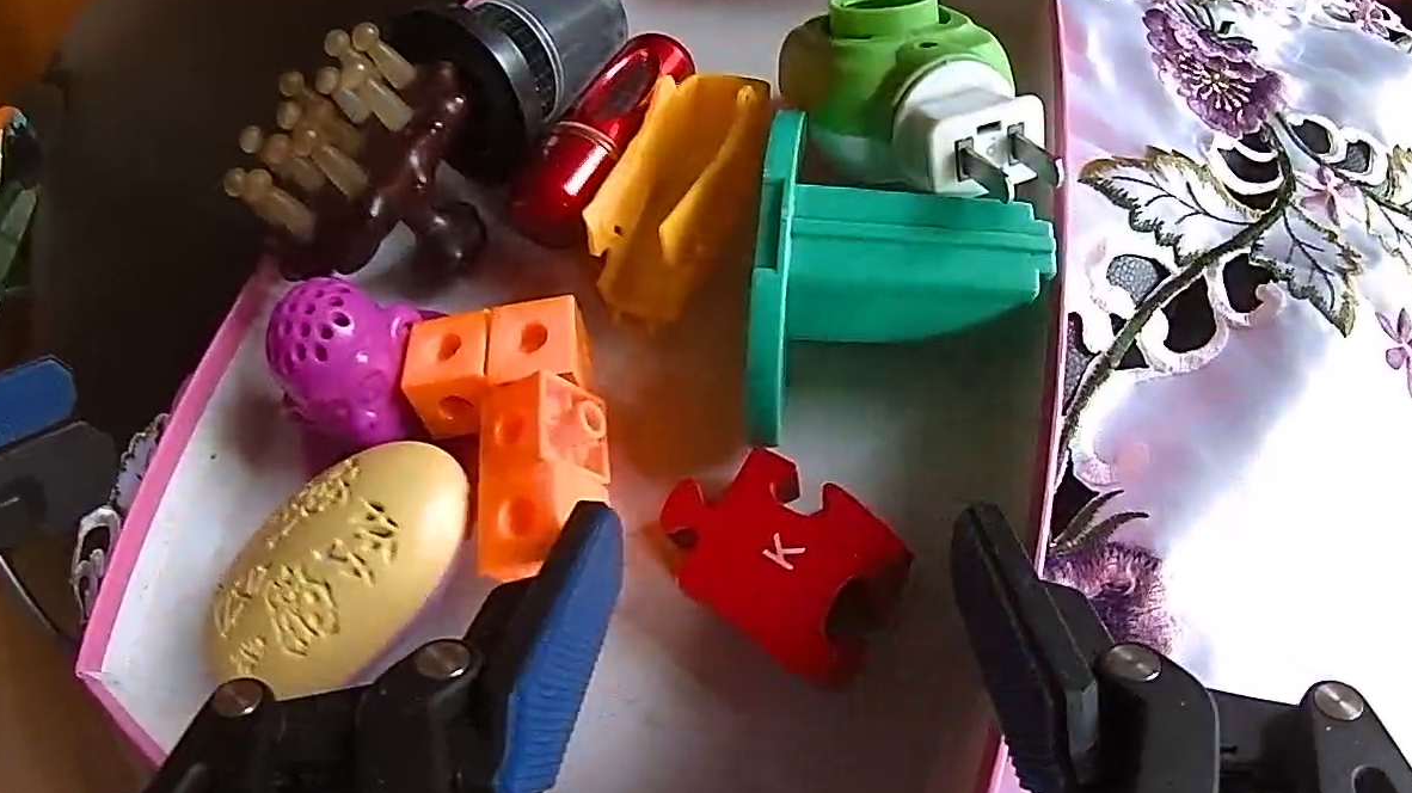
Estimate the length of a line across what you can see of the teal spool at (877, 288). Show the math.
Physical span ≈ 5.4 cm
Endpoints: (750, 275), (1025, 305)
Span in the image = √((1025 - 750)² + (305 - 275)²) = 277 px
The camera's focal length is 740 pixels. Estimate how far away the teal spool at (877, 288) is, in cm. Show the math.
Depth = focal length · physical span / span in the image = 740 · 5.4 / 277 = 14.4 cm
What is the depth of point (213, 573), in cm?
13.9
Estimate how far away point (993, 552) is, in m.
0.100
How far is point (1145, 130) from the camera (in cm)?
20.4
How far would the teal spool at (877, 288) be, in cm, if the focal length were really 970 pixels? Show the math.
Depth = focal length · physical span / span in the image = 970 · 5.4 / 277 = 18.9 cm
